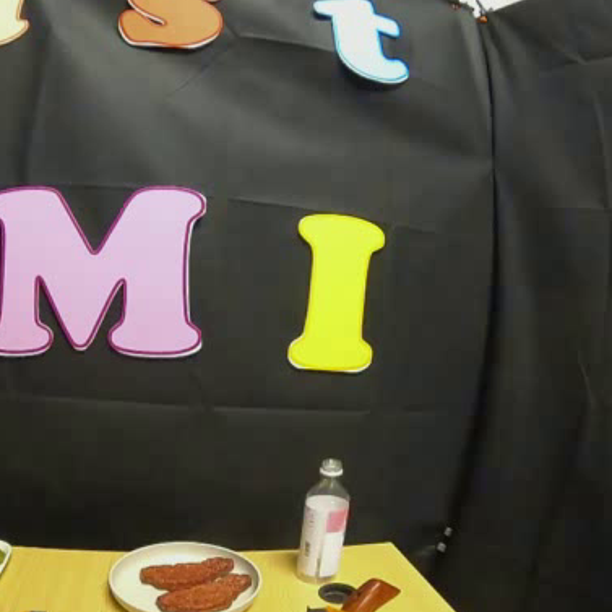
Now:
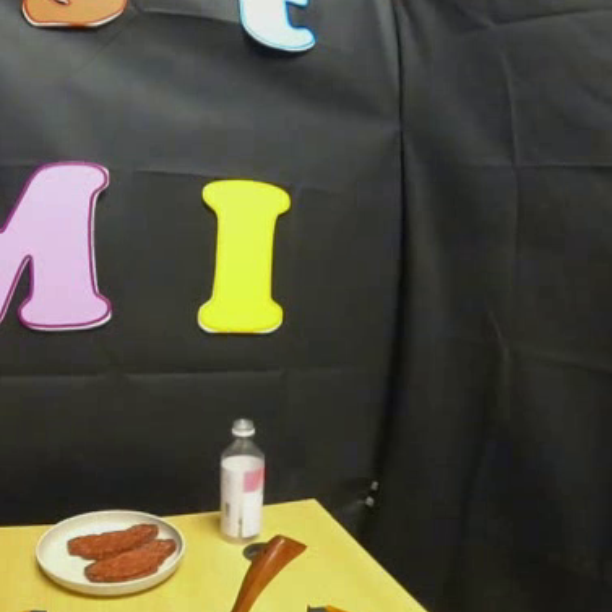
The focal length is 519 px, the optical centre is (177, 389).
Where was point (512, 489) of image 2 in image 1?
[585, 539]
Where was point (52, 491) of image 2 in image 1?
[129, 518]
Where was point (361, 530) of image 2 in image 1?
[432, 574]
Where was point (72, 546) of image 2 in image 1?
[145, 574]
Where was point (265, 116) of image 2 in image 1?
[360, 149]
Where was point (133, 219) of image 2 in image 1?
[229, 249]
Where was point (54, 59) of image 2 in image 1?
[151, 79]
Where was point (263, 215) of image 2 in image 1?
[358, 251]
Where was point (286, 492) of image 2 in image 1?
[364, 534]
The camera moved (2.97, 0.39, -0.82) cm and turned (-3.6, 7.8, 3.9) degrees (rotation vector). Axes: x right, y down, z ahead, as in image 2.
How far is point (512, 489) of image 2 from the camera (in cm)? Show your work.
In image 1: (585, 539)
Lens distortion: too large to triangulate
Depth by eye: about 77.8 cm
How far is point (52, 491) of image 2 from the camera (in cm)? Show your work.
In image 1: (129, 518)
Lens distortion: too large to triangulate
Depth by eye: about 89.0 cm
